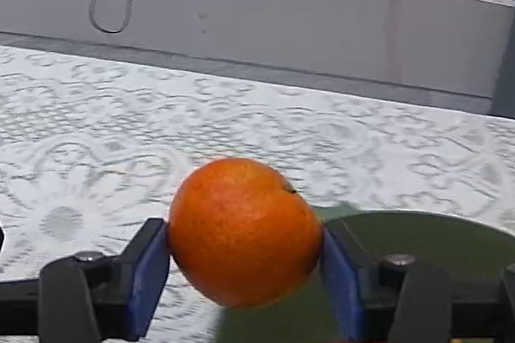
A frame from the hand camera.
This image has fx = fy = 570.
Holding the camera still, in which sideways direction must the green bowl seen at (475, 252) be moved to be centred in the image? left
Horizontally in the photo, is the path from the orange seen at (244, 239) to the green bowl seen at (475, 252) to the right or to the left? right
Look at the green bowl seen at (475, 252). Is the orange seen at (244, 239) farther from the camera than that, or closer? closer
